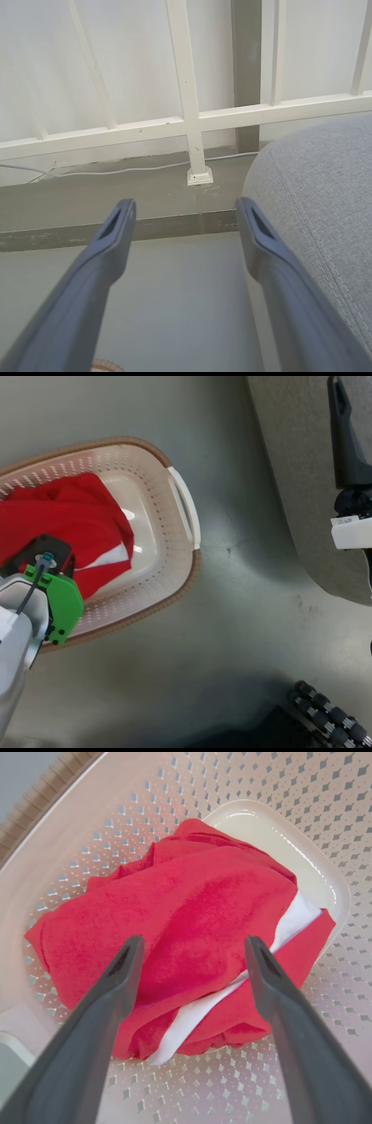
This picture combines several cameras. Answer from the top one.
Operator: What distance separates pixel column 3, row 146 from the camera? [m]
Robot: 0.650 m
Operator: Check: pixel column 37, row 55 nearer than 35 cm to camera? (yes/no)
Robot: no
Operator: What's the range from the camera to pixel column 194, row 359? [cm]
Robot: 42.8 cm
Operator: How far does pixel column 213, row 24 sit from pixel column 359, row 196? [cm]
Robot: 68.5 cm
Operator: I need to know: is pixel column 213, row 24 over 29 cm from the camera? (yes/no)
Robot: yes
